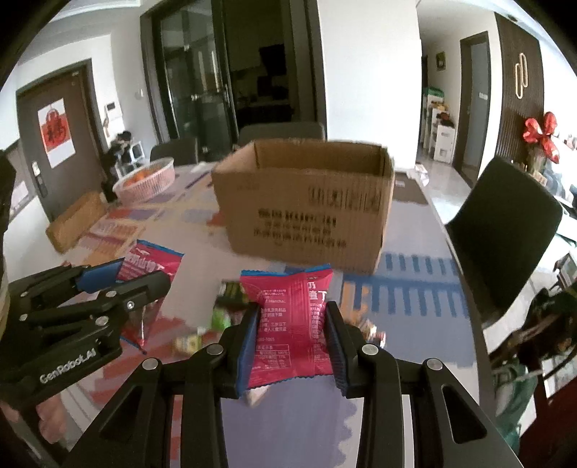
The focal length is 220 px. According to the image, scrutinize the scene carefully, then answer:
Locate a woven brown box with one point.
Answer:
(78,220)

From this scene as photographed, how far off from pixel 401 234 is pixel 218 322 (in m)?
0.338

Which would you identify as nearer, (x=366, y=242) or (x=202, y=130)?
(x=366, y=242)

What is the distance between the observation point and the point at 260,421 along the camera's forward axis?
17.4 cm

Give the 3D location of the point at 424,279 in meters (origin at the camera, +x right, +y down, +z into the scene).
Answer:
(0.201, 0.048, 0.291)

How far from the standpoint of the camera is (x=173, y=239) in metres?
0.426

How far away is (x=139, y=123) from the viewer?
5.141ft

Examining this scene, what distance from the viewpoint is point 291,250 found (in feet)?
1.070

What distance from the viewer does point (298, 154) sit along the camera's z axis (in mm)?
367

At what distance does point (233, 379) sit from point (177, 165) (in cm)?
106.7

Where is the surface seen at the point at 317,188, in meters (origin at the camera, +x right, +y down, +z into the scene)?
(0.028, -0.067, 0.243)

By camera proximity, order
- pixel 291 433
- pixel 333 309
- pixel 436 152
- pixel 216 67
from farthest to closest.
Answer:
pixel 436 152 > pixel 216 67 > pixel 291 433 > pixel 333 309

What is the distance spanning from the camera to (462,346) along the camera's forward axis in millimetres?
199

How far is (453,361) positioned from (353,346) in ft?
0.743

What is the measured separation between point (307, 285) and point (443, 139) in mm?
3732

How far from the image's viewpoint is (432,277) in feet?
0.955

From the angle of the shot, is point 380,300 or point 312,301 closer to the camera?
point 312,301

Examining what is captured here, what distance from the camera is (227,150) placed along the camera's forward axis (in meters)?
1.738

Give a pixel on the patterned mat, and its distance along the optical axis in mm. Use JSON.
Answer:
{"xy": [415, 288], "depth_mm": 283}
